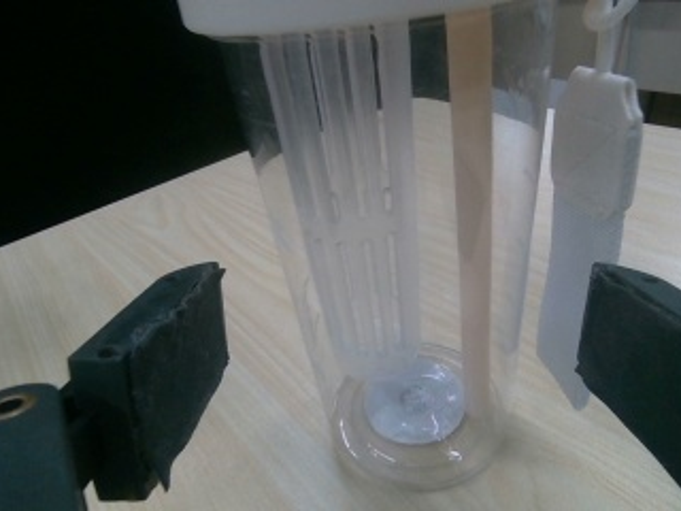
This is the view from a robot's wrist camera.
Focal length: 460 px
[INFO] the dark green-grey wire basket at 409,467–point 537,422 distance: not visible
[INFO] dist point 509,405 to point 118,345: 14 cm
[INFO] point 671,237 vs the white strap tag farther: point 671,237
